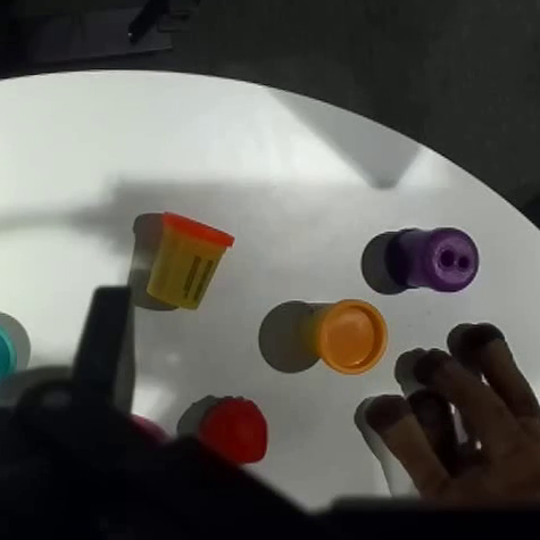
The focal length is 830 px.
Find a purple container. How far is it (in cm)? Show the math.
Location: (429, 255)
Opposite edges: (385, 259), (478, 259)
Size in the image = 478 - 385 = 93 px
Real size ≈ 6.4 cm
Distance from the camera = focal length * real size / size in the image = 830 * 6.4 / 93 = 57.1 cm
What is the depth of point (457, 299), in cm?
64.6
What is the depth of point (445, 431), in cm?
60.0
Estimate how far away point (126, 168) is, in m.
0.579
